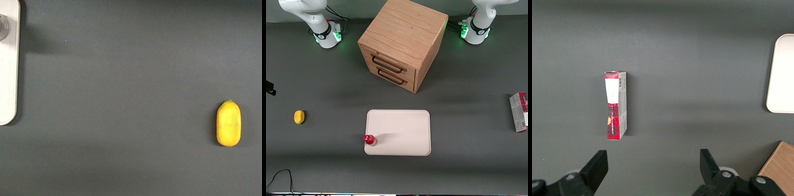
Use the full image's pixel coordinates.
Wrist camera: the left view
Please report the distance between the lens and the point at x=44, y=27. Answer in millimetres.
591 millimetres
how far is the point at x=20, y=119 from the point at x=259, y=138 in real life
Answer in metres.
0.484 metres
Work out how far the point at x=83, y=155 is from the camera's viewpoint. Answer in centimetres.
60.2 centimetres
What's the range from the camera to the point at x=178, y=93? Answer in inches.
22.1 inches
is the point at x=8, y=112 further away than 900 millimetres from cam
nope
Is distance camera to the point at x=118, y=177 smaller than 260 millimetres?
nope
